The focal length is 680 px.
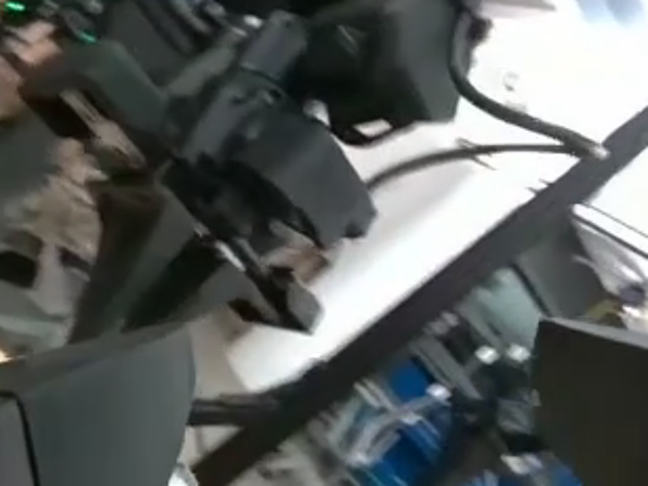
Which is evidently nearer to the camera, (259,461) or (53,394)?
(53,394)

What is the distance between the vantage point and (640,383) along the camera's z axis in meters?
0.081

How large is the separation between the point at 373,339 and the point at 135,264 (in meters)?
0.440

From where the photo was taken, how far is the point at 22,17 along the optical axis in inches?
68.92

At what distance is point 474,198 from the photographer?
4880 mm

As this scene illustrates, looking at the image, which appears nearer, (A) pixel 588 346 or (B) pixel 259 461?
(A) pixel 588 346

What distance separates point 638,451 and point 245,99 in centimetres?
24.9

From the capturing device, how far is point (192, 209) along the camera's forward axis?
29.8 centimetres

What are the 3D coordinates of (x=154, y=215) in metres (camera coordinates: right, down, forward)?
(-0.073, -0.012, 0.290)

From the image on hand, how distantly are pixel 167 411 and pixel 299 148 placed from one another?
0.692ft

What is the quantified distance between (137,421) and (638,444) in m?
0.059

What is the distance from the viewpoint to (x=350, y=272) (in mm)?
4815

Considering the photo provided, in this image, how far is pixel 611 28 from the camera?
9.500 feet

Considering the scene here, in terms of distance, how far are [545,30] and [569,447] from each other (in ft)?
14.056

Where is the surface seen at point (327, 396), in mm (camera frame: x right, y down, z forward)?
(3, 158, 704)

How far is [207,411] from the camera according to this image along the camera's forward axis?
66.7cm

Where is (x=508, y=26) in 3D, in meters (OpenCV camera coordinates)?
(1.153, -1.362, 4.289)

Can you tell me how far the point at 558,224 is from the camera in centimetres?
69.2

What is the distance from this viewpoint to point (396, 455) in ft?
14.048

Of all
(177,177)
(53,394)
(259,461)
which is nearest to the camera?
(53,394)

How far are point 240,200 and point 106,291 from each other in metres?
0.071

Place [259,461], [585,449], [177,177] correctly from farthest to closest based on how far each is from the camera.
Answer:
1. [259,461]
2. [177,177]
3. [585,449]
